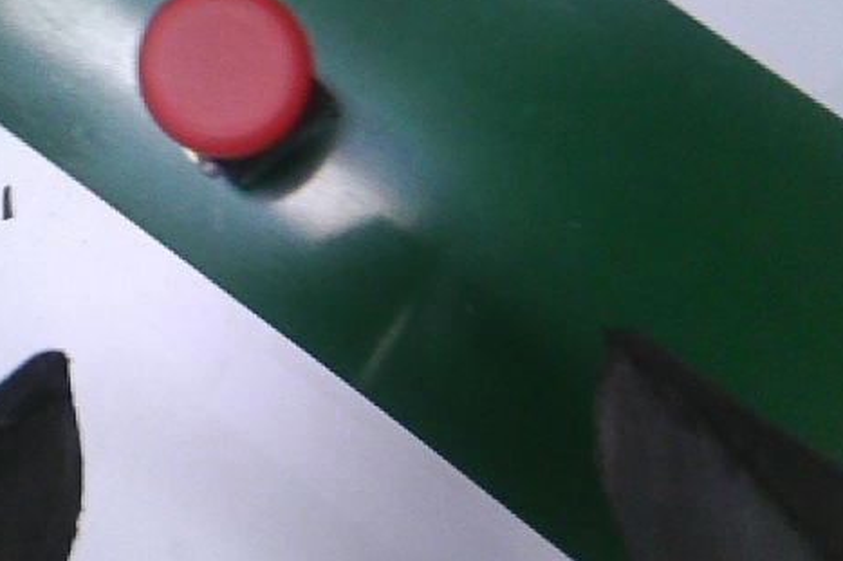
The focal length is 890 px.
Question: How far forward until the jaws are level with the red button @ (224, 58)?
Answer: Around 8.5 centimetres to go.

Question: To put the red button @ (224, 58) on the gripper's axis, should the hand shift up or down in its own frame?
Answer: Go up.

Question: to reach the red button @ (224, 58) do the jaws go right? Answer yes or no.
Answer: no

